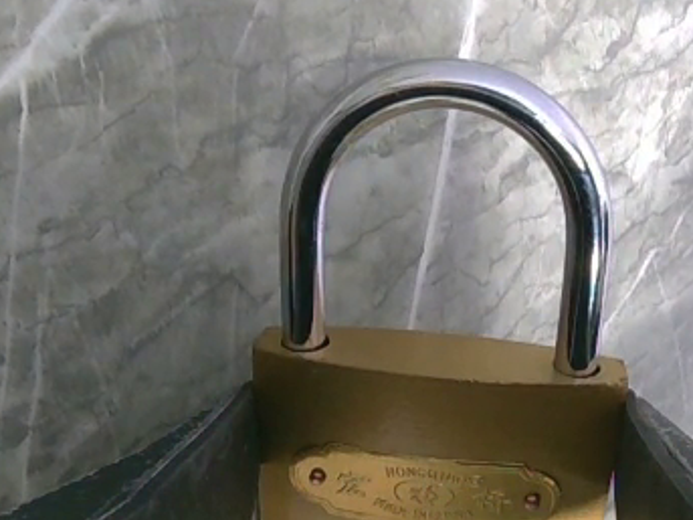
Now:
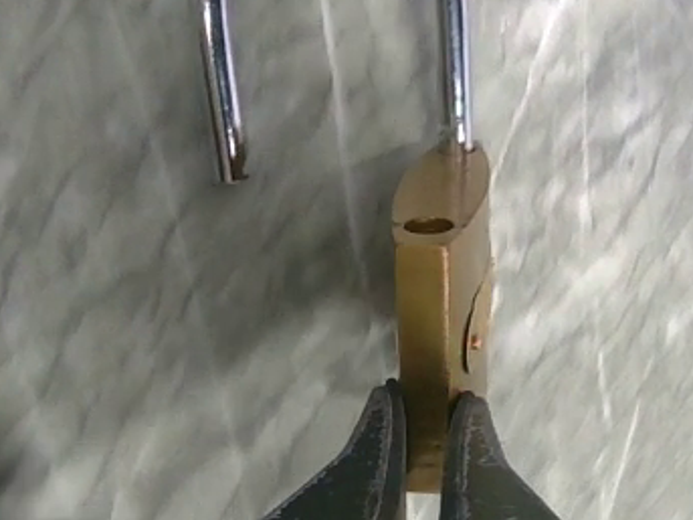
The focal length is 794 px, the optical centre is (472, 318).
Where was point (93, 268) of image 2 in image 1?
out of view
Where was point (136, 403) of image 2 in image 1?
out of view
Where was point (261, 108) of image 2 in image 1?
hidden
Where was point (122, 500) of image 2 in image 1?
out of view
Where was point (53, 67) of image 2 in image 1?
[165, 341]
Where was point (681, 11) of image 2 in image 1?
[684, 356]
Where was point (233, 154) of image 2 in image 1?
hidden
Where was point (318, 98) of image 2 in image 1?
hidden
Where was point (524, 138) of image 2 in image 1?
hidden
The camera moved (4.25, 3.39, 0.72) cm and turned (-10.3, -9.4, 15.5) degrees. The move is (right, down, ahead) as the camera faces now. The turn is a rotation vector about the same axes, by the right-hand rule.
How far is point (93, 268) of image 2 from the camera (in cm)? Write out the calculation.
In image 1: out of view, so can't triangulate
Depth ~ 15.1 cm
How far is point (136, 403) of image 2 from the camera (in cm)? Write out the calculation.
In image 1: out of view, so can't triangulate
Depth ~ 16.3 cm
